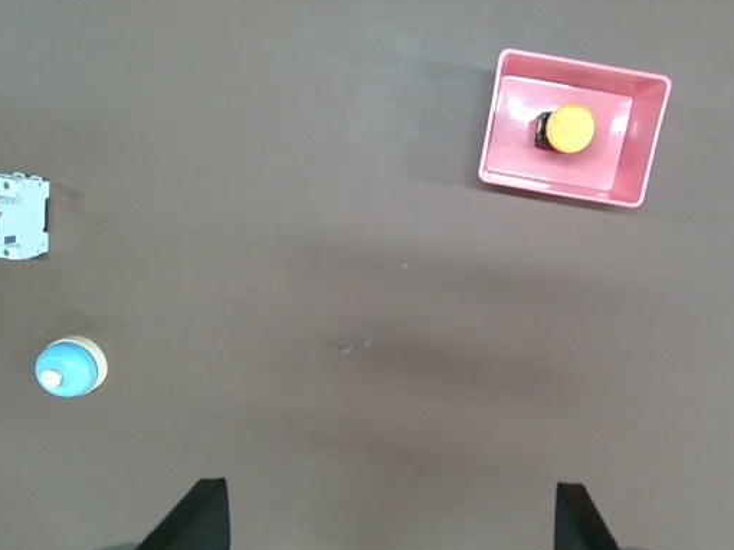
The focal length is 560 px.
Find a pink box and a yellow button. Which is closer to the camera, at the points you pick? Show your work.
Pink box: at (626, 98), depth ≈ 52.1 cm
Yellow button: at (569, 127), depth ≈ 44.7 cm
Comparison: 44.7 < 52.1
Closer: yellow button
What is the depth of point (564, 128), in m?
0.448
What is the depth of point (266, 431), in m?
0.610
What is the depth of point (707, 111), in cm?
52.6
